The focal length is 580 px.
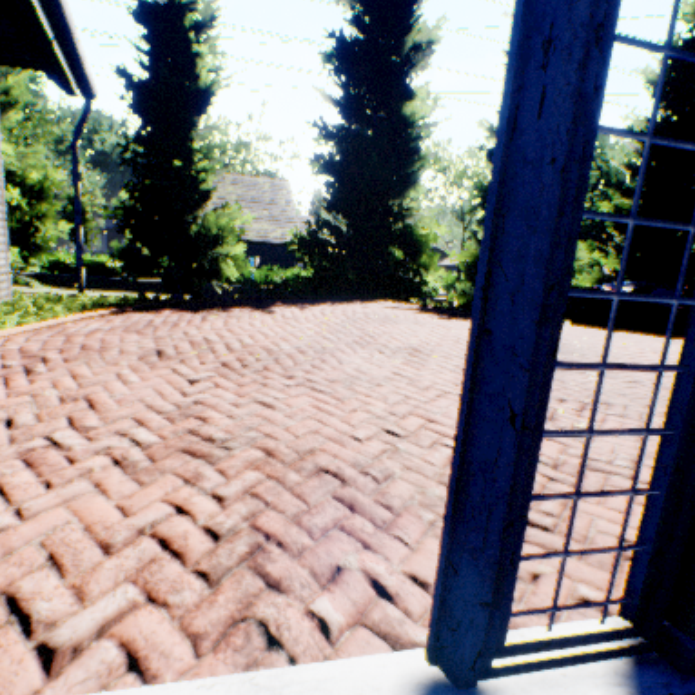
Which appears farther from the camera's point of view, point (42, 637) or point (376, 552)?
point (376, 552)

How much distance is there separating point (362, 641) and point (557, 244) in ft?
4.30

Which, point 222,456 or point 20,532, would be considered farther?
point 222,456

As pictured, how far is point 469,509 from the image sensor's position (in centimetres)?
141

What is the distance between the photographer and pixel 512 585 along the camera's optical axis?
1.47 m

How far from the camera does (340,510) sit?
2.70 meters

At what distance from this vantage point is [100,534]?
230 centimetres

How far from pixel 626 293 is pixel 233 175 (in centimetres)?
3216

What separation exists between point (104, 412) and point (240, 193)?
38.1 meters

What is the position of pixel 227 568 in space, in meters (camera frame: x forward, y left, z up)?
(2.12, 0.46, -0.85)

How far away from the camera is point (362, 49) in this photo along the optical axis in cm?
1660

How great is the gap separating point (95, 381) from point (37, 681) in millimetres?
3565

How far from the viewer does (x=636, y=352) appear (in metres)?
7.86

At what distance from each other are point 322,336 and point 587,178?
21.3 feet

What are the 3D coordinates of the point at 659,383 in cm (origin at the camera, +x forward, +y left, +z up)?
(622, -331, -42)

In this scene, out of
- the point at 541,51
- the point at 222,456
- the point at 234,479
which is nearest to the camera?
the point at 541,51

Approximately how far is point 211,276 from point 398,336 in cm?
1001

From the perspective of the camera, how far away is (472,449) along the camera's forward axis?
1404mm

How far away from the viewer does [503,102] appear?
1.34 metres

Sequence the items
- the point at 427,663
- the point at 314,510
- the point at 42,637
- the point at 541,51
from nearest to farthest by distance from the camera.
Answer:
the point at 541,51, the point at 427,663, the point at 42,637, the point at 314,510

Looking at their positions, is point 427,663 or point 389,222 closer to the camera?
point 427,663

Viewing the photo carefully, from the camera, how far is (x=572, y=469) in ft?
11.5

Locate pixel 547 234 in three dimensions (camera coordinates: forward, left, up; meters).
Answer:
(1.28, -0.42, 0.23)
